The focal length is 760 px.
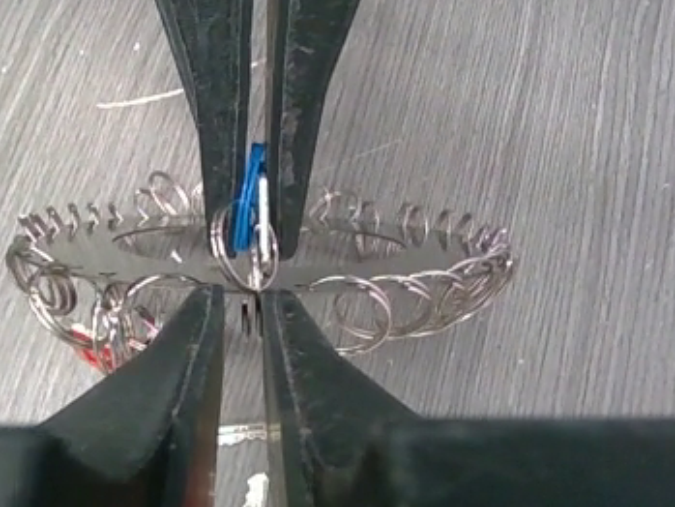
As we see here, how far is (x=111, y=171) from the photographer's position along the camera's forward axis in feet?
0.969

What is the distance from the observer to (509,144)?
319 millimetres

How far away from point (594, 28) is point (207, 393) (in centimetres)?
29.1

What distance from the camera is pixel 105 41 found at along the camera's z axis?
12.15 inches

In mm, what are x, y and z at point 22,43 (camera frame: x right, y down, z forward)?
(-133, -89, 304)

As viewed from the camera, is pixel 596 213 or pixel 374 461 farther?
pixel 596 213

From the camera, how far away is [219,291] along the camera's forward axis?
142mm

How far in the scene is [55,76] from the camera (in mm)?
302

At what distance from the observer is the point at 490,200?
0.312 meters

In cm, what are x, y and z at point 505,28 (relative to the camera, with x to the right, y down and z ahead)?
(7.2, -9.8, 33.3)

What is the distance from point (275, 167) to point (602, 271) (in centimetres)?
20.5

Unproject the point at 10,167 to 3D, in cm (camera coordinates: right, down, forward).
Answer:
(-13.1, -3.4, 29.1)

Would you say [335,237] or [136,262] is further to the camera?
[335,237]

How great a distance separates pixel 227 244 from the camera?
150 millimetres

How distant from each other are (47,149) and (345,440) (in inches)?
10.01

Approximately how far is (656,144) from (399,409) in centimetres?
27.4

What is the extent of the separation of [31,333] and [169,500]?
0.237m

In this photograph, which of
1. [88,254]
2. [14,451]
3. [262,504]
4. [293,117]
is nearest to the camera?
[14,451]

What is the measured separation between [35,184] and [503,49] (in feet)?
0.668

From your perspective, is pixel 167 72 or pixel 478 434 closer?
pixel 478 434

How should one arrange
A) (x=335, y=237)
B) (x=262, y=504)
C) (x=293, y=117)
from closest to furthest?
(x=293, y=117)
(x=335, y=237)
(x=262, y=504)

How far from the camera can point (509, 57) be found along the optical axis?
329 millimetres

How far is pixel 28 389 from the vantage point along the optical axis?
27.2cm
